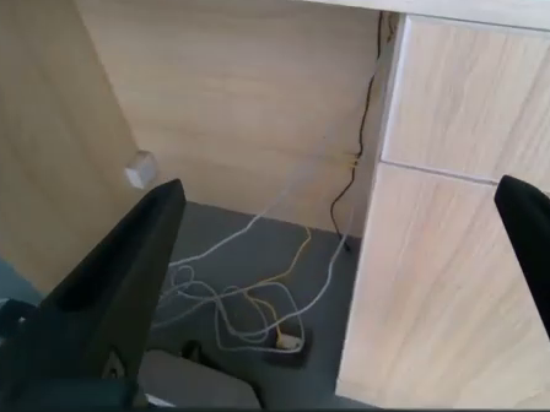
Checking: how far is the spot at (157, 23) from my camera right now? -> 90.4 cm
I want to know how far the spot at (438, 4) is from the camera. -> 23.5 cm
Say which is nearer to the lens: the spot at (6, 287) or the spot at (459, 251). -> the spot at (459, 251)
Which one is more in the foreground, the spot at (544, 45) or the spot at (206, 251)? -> the spot at (544, 45)
